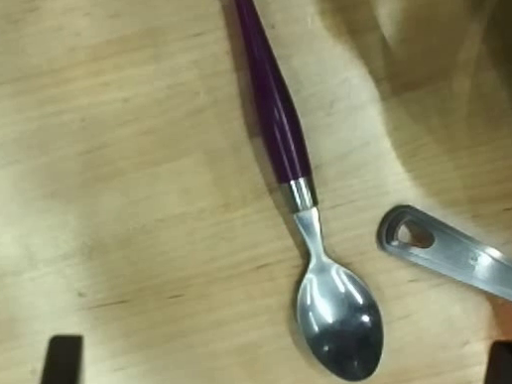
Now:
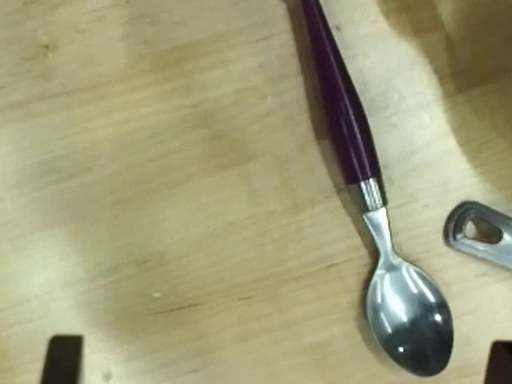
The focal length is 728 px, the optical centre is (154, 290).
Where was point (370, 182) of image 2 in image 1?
[300, 181]
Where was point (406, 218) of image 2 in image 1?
[339, 220]
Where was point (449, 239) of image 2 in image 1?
[383, 243]
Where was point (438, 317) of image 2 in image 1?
[367, 321]
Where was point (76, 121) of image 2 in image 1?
[7, 112]
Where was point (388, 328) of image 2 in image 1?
[316, 331]
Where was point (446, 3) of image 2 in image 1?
[383, 4]
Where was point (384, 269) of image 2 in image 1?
[315, 271]
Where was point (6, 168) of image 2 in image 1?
out of view
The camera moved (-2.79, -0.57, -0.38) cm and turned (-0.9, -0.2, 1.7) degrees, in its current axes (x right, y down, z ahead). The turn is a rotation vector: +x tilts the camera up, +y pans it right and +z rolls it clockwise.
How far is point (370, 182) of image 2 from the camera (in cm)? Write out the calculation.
Match in image 1: (300, 181)
Lens distortion: small
Corrected for the turn = (300, 181) rotated by (0.9, 0.2, -1.7) degrees = (300, 165)
Shift in x = 300 - 370 = -70 px
Pixels from centre = 300 - 154 = 146 px
Depth = (focal length · move right - pixels from centre · move ahead) / shift = (728 · (-2.79) - 146 · (-0.38)) / (-70) = (-2031.12 - (-55.48)) / (-70) = -1975.64 / (-70) = 28.2 cm
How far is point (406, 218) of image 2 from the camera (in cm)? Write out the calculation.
Match in image 1: (339, 220)
Lens distortion: small
Corrected for the turn = (339, 220) rotated by (0.9, 0.2, -1.7) degrees = (340, 203)
Shift in x = 340 - 406 = -66 px
Pixels from centre = 340 - 154 = 186 px
Depth = (focal length · move right - pixels from centre · move ahead) / shift = (728 · (-2.79) - 186 · (-0.38)) / (-66) = (-2031.12 - (-70.68)) / (-66) = -1960.44 / (-66) = 29.7 cm
